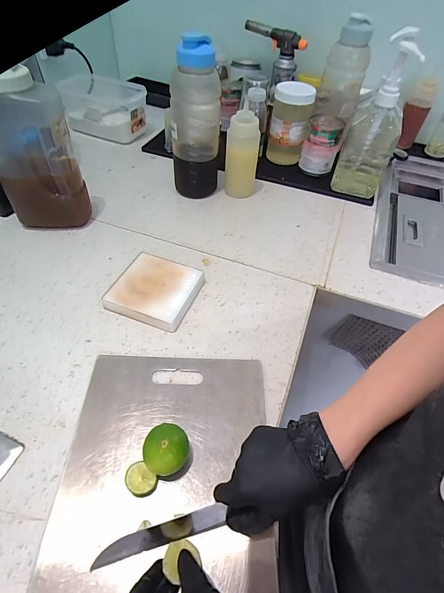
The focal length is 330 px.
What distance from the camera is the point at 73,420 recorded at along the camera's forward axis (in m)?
0.397

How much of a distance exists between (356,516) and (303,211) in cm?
57.0

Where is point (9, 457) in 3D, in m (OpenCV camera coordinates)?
(-0.239, 0.180, 0.367)

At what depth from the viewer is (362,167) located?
70.8cm

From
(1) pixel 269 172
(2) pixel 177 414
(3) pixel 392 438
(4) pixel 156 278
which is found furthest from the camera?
(1) pixel 269 172

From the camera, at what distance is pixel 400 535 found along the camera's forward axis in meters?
0.225

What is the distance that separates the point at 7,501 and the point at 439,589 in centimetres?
38.2

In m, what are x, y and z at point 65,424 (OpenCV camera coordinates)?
(-0.188, 0.154, 0.394)

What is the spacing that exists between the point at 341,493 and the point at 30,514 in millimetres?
310

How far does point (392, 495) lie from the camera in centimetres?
25.7

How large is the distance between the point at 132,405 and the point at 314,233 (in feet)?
1.540

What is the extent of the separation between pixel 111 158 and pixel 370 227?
24.28 inches

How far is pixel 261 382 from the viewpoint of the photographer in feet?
1.442

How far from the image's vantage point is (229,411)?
412mm

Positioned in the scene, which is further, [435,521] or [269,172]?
[269,172]

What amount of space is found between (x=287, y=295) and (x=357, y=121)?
0.390m

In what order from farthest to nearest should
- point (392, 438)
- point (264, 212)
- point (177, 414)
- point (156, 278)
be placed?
point (264, 212), point (156, 278), point (177, 414), point (392, 438)

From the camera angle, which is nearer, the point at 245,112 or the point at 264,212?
the point at 245,112

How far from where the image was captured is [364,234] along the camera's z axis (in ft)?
2.175

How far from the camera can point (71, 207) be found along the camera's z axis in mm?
582

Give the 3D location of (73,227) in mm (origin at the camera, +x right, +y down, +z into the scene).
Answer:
(-280, -130, 616)

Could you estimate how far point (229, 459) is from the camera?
1.238 ft

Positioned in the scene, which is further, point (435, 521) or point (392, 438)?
point (392, 438)
